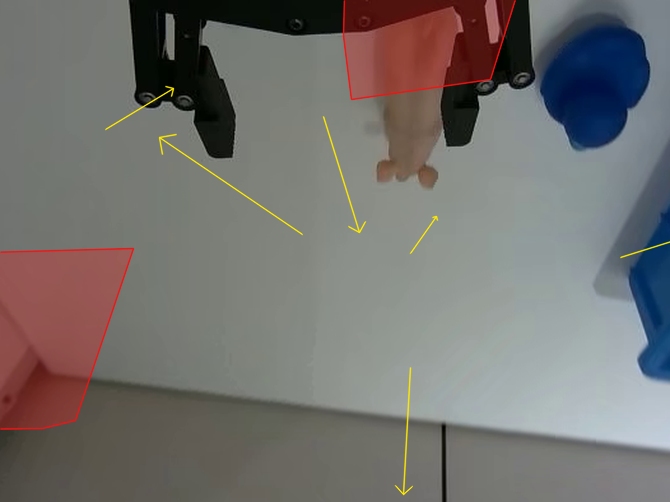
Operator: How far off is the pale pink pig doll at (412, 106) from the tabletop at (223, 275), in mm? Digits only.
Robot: 229
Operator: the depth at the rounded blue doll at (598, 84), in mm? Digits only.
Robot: 221
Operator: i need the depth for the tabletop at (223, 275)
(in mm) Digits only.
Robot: 399
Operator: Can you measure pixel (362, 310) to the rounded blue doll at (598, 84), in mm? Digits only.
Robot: 238
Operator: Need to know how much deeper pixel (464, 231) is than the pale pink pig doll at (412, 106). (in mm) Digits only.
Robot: 105
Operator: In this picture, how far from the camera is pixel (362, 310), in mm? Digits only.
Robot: 401
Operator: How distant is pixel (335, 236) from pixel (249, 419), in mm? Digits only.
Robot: 262
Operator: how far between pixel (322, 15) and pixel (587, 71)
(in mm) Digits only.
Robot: 164
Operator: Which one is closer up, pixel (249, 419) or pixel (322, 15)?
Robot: pixel (322, 15)
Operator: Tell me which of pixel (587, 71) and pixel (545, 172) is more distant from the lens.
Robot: pixel (545, 172)
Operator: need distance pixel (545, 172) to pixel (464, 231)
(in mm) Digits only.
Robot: 64
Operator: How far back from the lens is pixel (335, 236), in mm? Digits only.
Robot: 351
